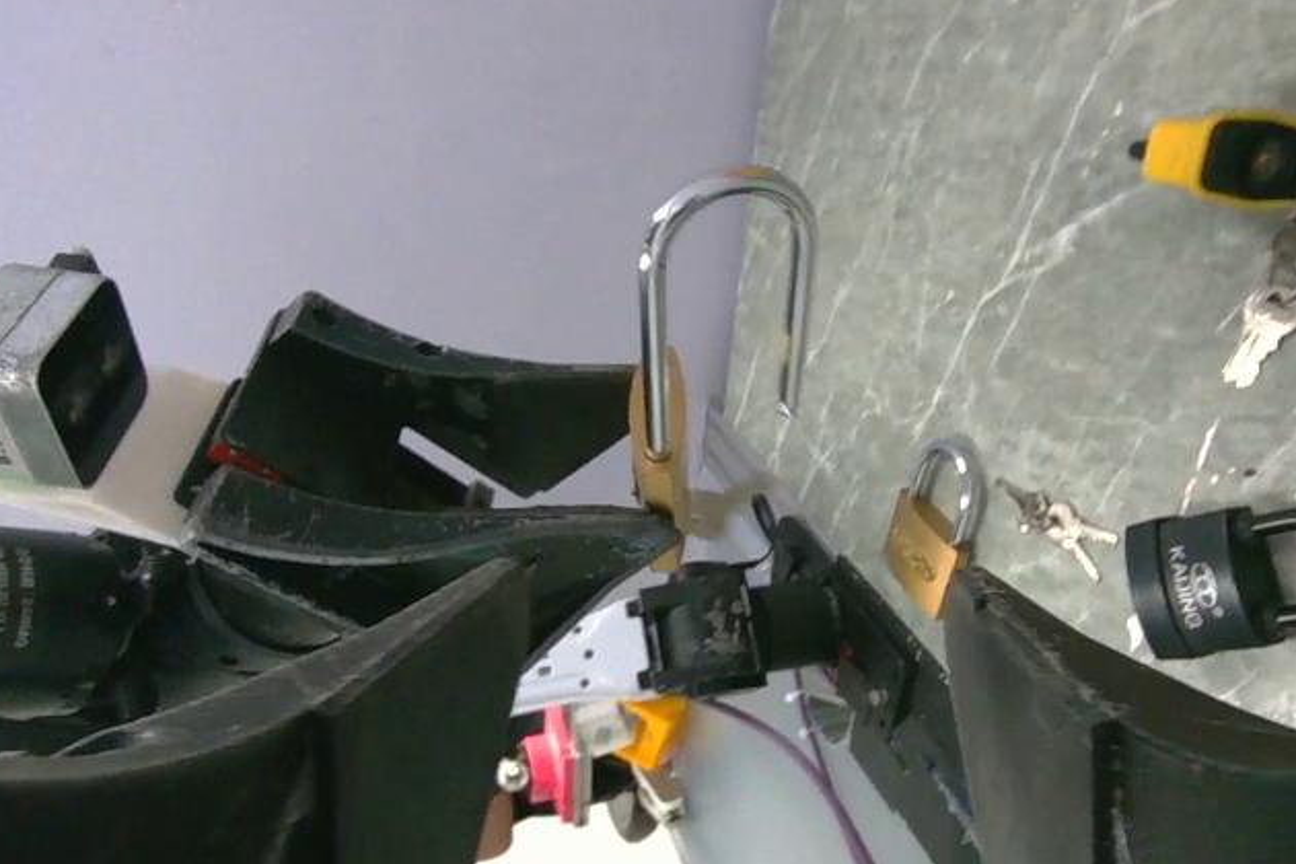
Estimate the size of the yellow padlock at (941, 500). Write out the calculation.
True span: about 10.4 cm
Edges: (911, 597), (961, 438)
Span in the image = sqrt((961 - 911)^2 + (597 - 438)^2) = 167 px
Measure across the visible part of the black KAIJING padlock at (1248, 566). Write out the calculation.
True span: about 5.1 cm
Edges: (1239, 507), (1262, 645)
Span in the image = sqrt((1262 - 1239)^2 + (645 - 507)^2) = 140 px
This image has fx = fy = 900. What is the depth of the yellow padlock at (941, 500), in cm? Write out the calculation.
Depth = focal length * true span / span in the image = 900 * 10.4 / 167 = 56.0 cm
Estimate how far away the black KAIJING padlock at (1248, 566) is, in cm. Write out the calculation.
Depth = focal length * true span / span in the image = 900 * 5.1 / 140 = 32.8 cm
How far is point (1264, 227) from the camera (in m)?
0.334
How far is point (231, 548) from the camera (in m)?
0.220
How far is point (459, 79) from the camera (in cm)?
66.6
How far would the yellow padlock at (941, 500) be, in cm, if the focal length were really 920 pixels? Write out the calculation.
Depth = focal length * true span / span in the image = 920 * 10.4 / 167 = 57.3 cm
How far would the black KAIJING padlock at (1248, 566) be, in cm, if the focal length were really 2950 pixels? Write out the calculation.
Depth = focal length * true span / span in the image = 2950 * 5.1 / 140 = 107.5 cm
